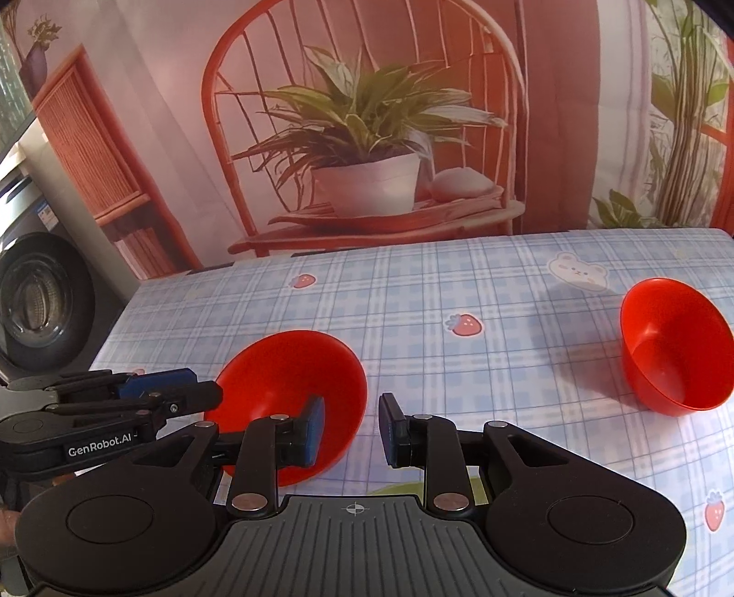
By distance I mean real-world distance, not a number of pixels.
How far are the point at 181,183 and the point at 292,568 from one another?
532mm

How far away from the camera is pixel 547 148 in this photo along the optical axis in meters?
0.357

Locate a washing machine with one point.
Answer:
(36, 299)

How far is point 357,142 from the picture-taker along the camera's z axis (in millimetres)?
383

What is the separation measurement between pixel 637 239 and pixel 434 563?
426 millimetres

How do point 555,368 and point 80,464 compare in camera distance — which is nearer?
point 80,464

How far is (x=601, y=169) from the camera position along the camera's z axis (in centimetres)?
35.4

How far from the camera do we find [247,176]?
1.424 feet

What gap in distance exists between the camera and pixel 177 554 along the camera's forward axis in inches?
1.49

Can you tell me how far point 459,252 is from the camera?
1.135ft

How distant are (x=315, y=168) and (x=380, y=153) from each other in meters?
0.088

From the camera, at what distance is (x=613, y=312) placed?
9.41 inches

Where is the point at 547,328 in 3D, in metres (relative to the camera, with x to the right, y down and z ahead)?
(0.161, 0.007, 0.252)

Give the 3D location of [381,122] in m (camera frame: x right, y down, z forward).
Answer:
(0.035, -0.236, 0.361)

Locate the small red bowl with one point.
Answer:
(675,349)

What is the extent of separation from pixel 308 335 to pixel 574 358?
207 mm

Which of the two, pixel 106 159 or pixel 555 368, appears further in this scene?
pixel 106 159

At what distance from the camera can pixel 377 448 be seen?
0.744 feet

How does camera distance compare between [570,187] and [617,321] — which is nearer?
[617,321]
